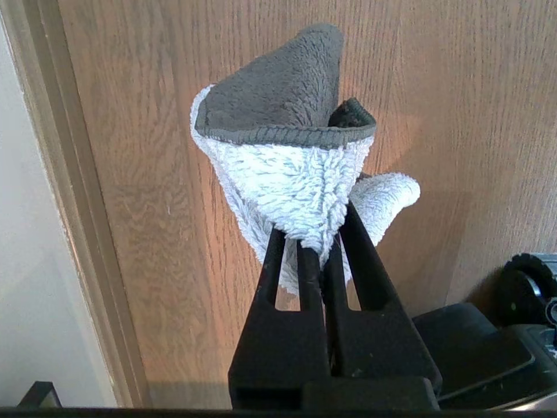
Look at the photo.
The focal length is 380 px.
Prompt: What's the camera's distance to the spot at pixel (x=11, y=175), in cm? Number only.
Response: 36.1

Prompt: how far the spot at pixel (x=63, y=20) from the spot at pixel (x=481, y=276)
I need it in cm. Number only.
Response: 63.2

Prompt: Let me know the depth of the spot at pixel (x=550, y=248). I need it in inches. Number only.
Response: 21.0

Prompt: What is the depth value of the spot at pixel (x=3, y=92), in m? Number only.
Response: 0.346

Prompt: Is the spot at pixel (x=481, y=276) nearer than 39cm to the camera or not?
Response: No.

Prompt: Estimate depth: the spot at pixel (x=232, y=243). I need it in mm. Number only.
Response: 538

